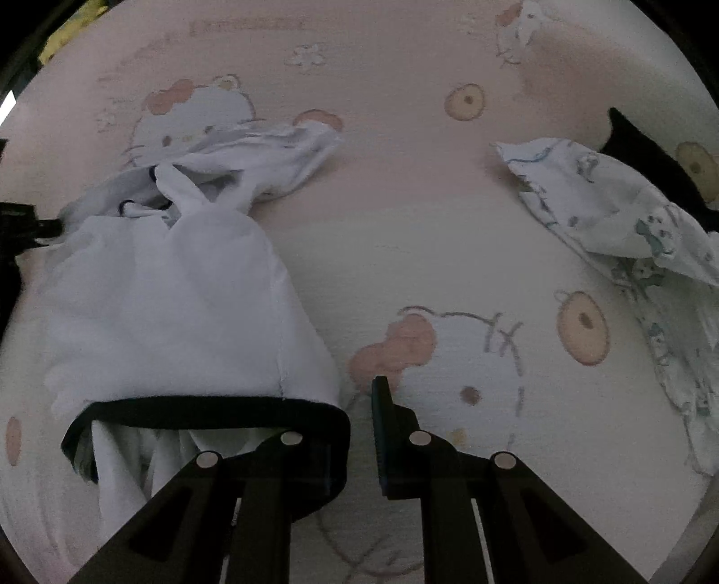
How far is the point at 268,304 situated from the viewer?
11.2 centimetres

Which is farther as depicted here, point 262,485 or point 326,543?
point 326,543

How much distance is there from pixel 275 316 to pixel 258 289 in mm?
16

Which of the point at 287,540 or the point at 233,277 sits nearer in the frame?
the point at 287,540

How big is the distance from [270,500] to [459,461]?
0.052 metres

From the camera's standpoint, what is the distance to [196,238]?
4.63 inches

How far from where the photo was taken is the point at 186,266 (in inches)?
4.28

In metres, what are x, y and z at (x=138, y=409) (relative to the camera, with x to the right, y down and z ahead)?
(-0.078, 0.036, 0.070)

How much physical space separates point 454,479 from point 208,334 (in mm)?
96

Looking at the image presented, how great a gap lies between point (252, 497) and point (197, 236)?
11.8 centimetres

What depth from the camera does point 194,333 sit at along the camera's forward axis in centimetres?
9.3

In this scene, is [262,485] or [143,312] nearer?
[262,485]

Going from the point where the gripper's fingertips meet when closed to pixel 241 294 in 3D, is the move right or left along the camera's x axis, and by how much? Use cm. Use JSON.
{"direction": "left", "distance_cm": 5.1}

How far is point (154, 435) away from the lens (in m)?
0.090

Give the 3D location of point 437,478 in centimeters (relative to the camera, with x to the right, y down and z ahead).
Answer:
(2.1, 4.5, 6.0)

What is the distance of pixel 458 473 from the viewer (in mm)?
61

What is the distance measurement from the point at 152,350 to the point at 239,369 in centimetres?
3.9

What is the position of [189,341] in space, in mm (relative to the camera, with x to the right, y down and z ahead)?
(-64, 13, 91)

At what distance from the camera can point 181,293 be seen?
0.101 m

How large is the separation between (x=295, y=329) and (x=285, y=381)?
0.023 meters

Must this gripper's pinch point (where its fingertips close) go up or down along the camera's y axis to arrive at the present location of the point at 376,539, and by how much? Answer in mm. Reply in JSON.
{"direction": "down", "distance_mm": 70}

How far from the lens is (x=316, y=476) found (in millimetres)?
68

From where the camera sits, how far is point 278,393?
9.0 cm

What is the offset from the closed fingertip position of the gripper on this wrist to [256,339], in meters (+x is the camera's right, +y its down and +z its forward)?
(-0.040, -0.024, -0.028)

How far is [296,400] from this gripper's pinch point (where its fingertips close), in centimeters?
4.7
